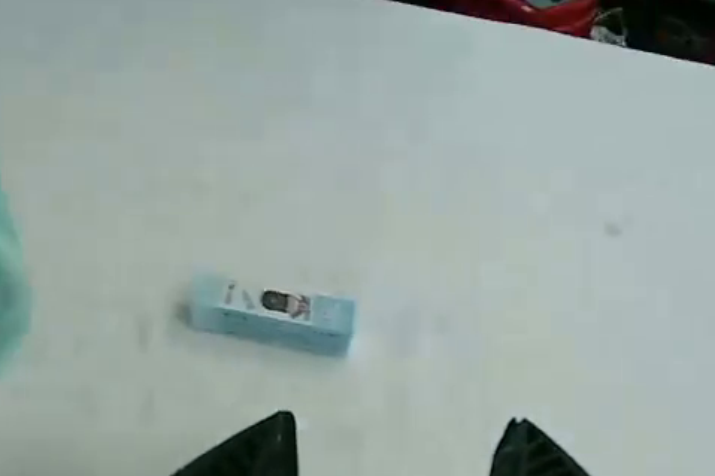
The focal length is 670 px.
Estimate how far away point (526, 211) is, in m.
0.338
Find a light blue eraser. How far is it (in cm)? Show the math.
Position in the image: (311, 323)
Opposite edges: (191, 300), (353, 329)
Span in pixels = sqrt((353 - 191)**2 + (329 - 300)**2) = 165 px
Actual span ~ 6.4 cm
Depth = focal length * actual span / span in pixels = 670 * 6.4 / 165 = 26.0 cm
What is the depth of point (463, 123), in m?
0.369
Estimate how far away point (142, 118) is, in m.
0.325
